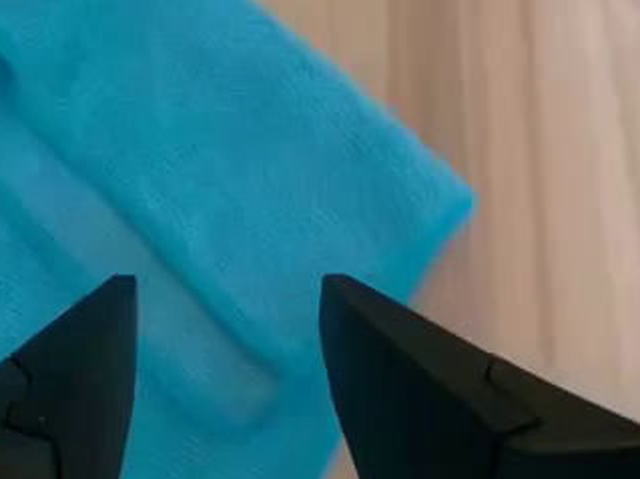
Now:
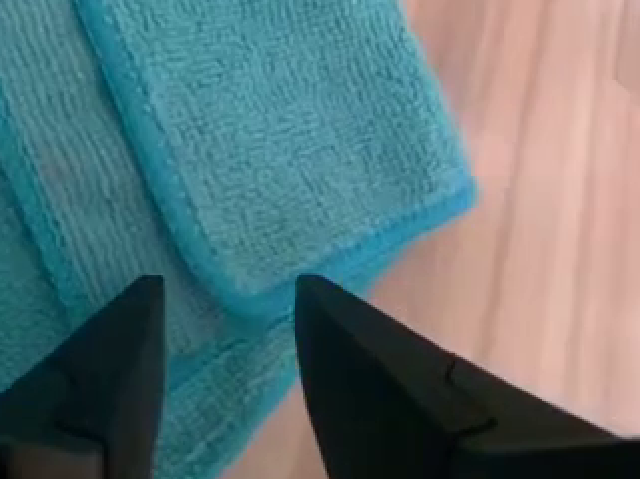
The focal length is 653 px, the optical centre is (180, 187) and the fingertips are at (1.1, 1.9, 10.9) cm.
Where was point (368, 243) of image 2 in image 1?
[383, 276]
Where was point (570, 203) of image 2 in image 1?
[607, 145]
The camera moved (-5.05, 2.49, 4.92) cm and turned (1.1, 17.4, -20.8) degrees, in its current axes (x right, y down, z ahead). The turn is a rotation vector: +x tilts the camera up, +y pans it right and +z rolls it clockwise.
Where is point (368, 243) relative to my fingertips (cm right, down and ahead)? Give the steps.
In image 1: (383, 276)
Lens distortion: small
Without the rotation = (383, 276) rotated by (-1.1, -17.4, 20.8) degrees = (138, 314)
Shift in x = 138 - 368 = -230 px
Pixels from centre = 138 - 180 = -42 px
Depth = (focal length * move right - pixels from centre * move ahead) / shift = (653 * (-5.05) - (-42) * 4.92) / (-230) = (-3297.65 - (-206.64)) / (-230) = -3091.01 / (-230) = 13.4 cm
Right of the camera = (x - centre x) * depth / focal length = (368 - 180) * 13.4 / 653 = 3.9 cm
Down from the camera = (y - centre y) * depth / focal length = (243 - 187) * 13.4 / 653 = 1.1 cm
From the fingertips = (right, down, depth) - fingertips = (3.9, 1.1, 13.4) - (1.1, 1.9, 10.9) = (2.8, -0.8, 2.5) cm
Is that point where the fingertips would close? no
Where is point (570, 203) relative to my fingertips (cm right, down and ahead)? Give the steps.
In image 1: (607, 145)
Lens distortion: small
Without the rotation = (607, 145) rotated by (-1.1, -17.4, 20.8) degrees = (355, 264)
Shift in x = 355 - 570 = -215 px
Pixels from centre = 355 - 180 = 175 px
Depth = (focal length * move right - pixels from centre * move ahead) / shift = (653 * (-5.05) - 175 * 4.92) / (-215) = (-3297.65 - 861) / (-215) = -4158.65 / (-215) = 19.3 cm
Right of the camera: about 11.7 cm
Down from the camera: about 0.5 cm
From the fingertips = (right, down, depth) - fingertips = (11.7, 0.5, 19.3) - (1.1, 1.9, 10.9) = (10.6, -1.4, 8.4) cm
Is that point where the fingertips would close? no
